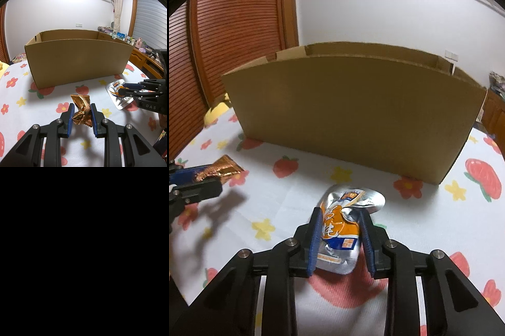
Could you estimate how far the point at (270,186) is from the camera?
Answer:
~173 mm.
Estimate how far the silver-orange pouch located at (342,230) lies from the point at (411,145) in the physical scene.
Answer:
~97 mm.
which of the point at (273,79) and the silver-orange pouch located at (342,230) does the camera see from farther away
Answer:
The point at (273,79).
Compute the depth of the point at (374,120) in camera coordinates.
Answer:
~133 mm.
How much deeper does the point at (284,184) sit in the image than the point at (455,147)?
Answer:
~60 mm.
